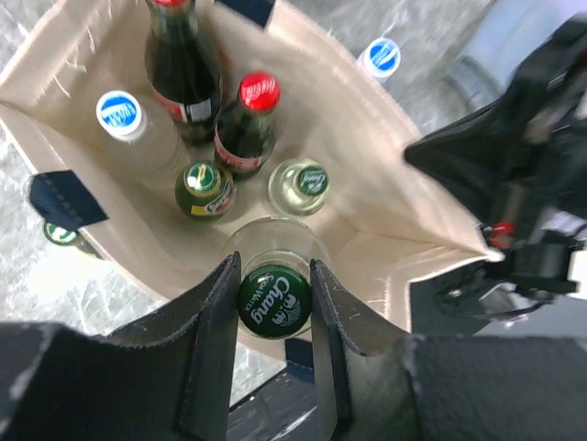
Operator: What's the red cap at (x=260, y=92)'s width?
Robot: 2.6 cm
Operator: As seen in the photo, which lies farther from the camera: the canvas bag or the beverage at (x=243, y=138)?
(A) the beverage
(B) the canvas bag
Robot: (B)
